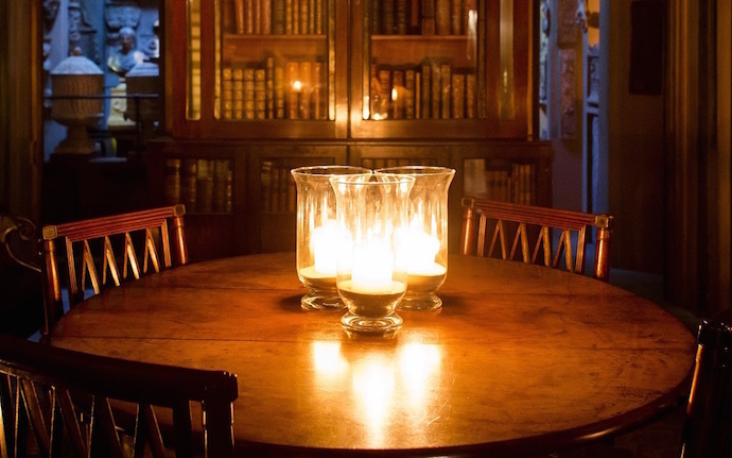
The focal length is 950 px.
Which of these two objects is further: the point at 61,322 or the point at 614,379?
the point at 61,322

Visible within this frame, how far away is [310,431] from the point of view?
1094 millimetres

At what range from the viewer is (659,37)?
5.58 metres

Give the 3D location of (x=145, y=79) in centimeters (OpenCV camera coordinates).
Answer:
(-170, -115, 732)

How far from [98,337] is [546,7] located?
22.6 ft

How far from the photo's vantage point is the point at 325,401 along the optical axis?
1.20 m

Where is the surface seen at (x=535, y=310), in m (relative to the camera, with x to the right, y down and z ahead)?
(0.31, 0.15, 1.73)

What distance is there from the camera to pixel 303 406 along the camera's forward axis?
1185mm

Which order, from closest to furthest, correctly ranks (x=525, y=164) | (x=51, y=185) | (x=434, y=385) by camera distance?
(x=434, y=385) → (x=525, y=164) → (x=51, y=185)

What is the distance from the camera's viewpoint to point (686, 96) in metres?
4.55

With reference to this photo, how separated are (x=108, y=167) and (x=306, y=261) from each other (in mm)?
4602

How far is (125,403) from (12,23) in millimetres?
3876

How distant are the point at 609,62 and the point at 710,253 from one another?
1.83 meters

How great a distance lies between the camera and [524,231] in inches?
95.4

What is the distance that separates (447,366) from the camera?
1.37 m

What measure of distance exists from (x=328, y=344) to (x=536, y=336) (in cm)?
34

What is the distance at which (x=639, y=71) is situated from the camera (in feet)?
18.6

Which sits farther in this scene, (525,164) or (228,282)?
(525,164)

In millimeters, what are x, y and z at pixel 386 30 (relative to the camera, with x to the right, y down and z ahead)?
(92, -881, 4228)

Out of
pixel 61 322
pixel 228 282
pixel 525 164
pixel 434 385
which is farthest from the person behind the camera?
pixel 525 164

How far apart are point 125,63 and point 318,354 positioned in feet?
27.4

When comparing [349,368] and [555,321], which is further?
[555,321]

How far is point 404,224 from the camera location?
5.42ft
